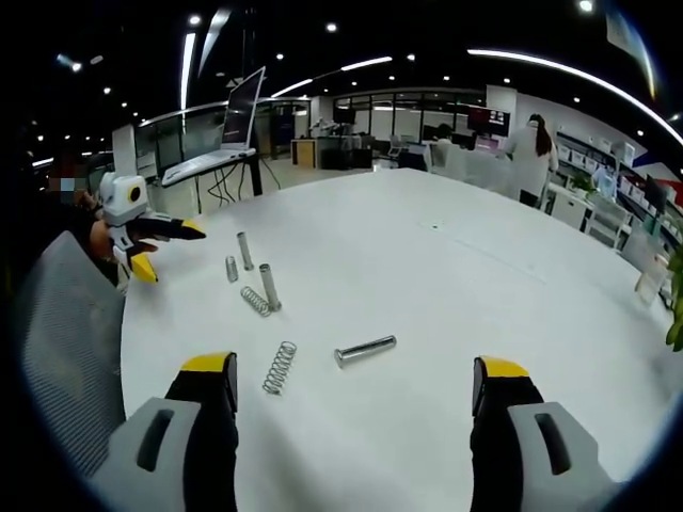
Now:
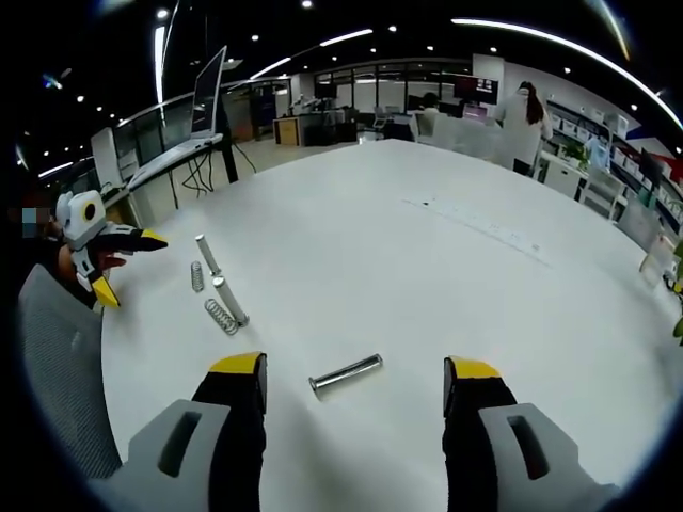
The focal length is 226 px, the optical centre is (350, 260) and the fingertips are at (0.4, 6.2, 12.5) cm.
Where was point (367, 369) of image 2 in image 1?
[384, 347]
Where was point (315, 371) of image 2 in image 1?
[340, 345]
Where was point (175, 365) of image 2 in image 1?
[206, 339]
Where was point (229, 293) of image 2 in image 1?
[270, 279]
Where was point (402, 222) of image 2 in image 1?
[416, 241]
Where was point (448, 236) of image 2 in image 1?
[456, 255]
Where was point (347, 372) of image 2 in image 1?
[367, 348]
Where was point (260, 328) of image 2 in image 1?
[292, 313]
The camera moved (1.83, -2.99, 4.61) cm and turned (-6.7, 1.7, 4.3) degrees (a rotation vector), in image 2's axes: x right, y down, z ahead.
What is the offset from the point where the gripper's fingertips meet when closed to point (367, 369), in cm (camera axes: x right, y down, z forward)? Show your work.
Match in image 1: (384, 347)
Lens distortion: small
Without the rotation = (384, 347) rotated by (6.7, -1.7, -4.3) degrees = (381, 315)
Disparity in y = 315 - 369 = -54 px
Pixels from centre = 315 - 260 = 55 px
Depth = (focal length × move down - pixels from centre × move ahead) / disparity = (226 × (-2.99) - 55 × 4.61) / (-54) = (-675.74 - 253.55) / (-54) = -929.29 / (-54) = 17.2 cm
Right of the camera ≈ 1.4 cm
Down from the camera ≈ 9.1 cm
From the fingertips = (right, down, depth) - fingertips = (1.4, 9.1, 17.2) - (0.4, 6.2, 12.5) = (1.0, 2.9, 4.7) cm
Is that point where the fingertips would close? no
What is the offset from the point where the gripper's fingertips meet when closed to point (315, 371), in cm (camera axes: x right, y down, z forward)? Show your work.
Match in image 1: (340, 345)
Lens distortion: too large to triangulate
Depth ≈ 16.7 cm
Right of the camera ≈ -2.9 cm
Down from the camera ≈ 9.1 cm
From the fingertips = (right, down, depth) - fingertips = (-2.9, 9.1, 16.7) - (0.4, 6.2, 12.5) = (-3.3, 2.9, 4.2) cm
Is that point where the fingertips would close? no
